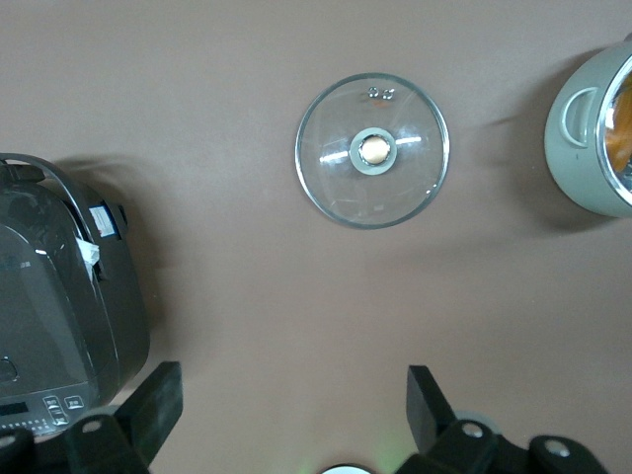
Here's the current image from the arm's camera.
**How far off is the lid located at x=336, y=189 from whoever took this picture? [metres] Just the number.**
0.62

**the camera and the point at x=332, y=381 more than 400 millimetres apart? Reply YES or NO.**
YES

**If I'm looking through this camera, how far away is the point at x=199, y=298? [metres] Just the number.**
0.66

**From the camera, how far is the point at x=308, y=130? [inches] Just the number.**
24

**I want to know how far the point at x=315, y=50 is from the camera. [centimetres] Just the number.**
58

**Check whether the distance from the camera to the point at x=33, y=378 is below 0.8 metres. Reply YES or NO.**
YES

